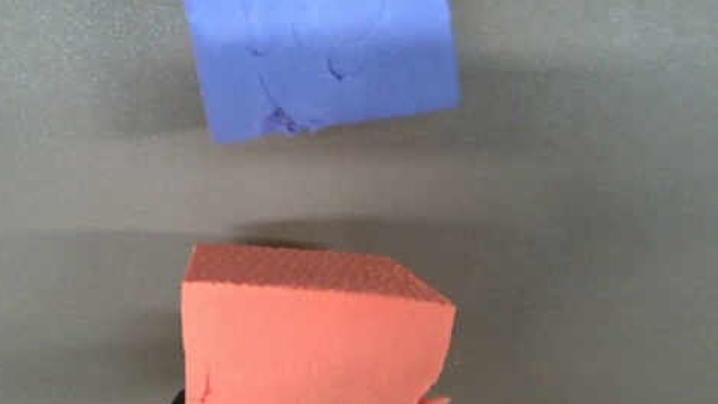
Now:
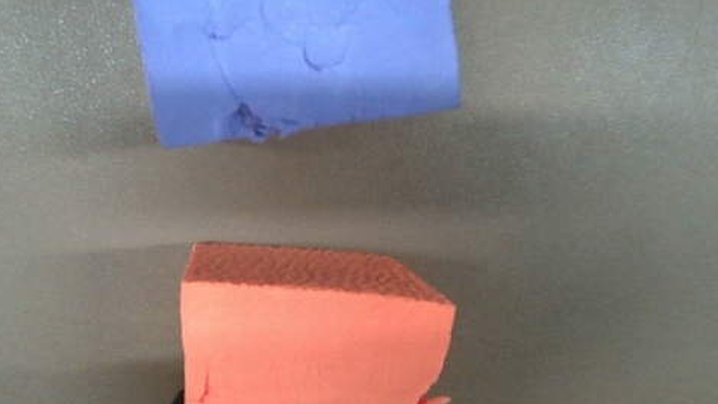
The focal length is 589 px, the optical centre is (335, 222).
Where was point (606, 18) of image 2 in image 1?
[601, 10]
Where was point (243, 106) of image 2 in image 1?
[279, 109]
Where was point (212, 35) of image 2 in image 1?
[254, 52]
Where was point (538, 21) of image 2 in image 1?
[538, 14]
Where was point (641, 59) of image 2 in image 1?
[632, 47]
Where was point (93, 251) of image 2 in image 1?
[147, 220]
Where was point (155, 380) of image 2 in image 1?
hidden
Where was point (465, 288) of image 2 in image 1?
[469, 252]
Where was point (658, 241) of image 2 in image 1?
[644, 210]
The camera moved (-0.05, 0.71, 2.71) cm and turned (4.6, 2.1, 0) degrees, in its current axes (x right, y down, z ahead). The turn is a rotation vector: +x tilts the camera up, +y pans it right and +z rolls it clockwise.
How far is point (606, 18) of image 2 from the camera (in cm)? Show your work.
Match in image 1: (601, 10)
Lens distortion: small
With the camera's turn undone = (601, 10) rotated by (-4.6, -2.1, 0) degrees = (569, 65)
Disparity in y = 65 − 18 = 47 px
Pixels from centre = 65 − 222 = -157 px
Depth = (focal length × move down − pixels from centre × move ahead) / disparity = (589 × 0.71 − (-157) × 2.71) / 47 = (418.19 − (-425.47)) / 47 = 843.66 / 47 = 18.0 cm
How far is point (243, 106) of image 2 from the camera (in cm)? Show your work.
Match in image 1: (279, 109)
Lens distortion: small
With the camera's turn undone = (279, 109) rotated by (-4.6, -2.1, 0) degrees = (258, 157)
Disparity in y = 157 − 106 = 51 px
Pixels from centre = 157 − 222 = -65 px
Depth = (focal length × move down − pixels from centre × move ahead) / disparity = (589 × 0.71 − (-65) × 2.71) / 51 = (418.19 − (-176.15)) / 51 = 594.34 / 51 = 11.7 cm
